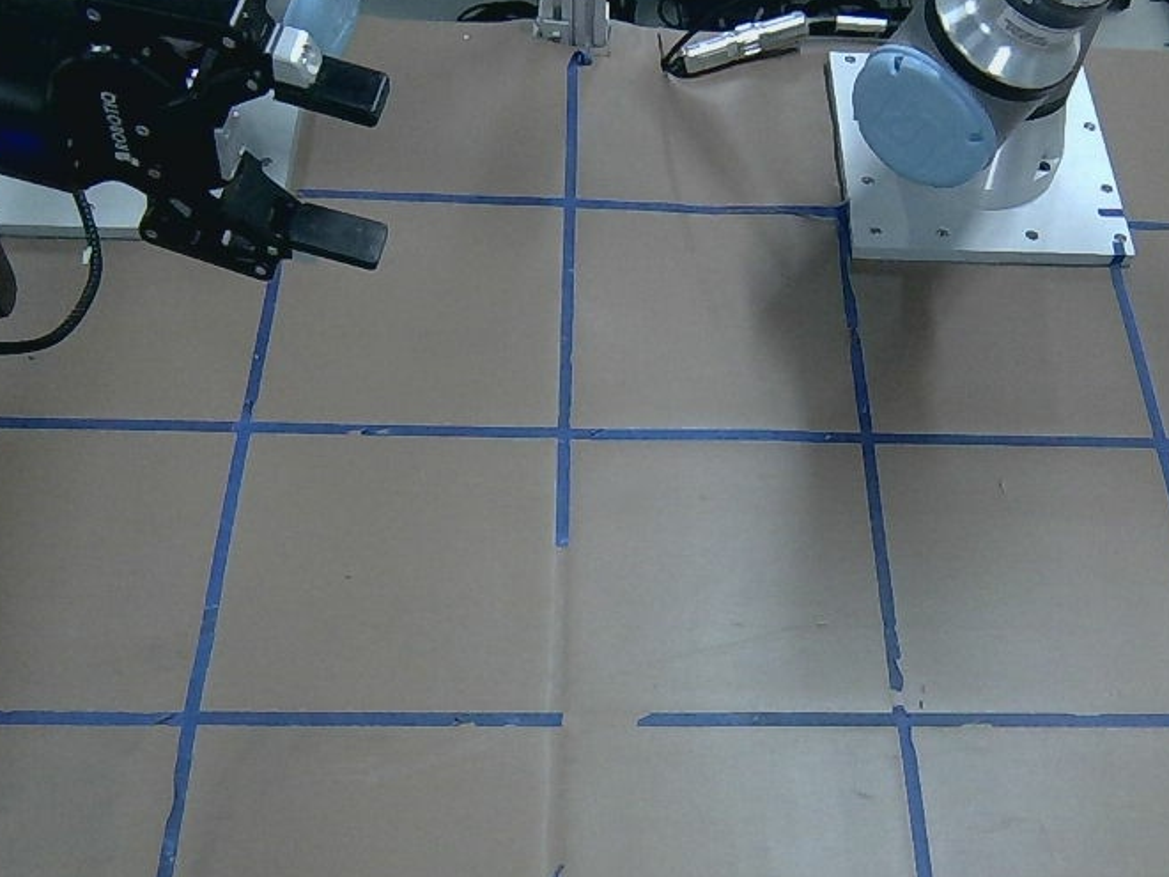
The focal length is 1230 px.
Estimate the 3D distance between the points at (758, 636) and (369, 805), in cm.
29.4
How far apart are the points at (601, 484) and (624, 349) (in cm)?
13.0
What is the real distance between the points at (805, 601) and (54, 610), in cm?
53.5
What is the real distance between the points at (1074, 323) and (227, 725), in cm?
74.6
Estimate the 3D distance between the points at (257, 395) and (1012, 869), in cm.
66.3
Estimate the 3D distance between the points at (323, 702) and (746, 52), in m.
0.732
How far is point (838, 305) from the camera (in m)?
1.045
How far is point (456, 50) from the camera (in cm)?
117.1
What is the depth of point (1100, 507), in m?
0.957
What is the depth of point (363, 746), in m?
0.835
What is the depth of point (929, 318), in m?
1.044
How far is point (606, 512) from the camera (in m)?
0.937
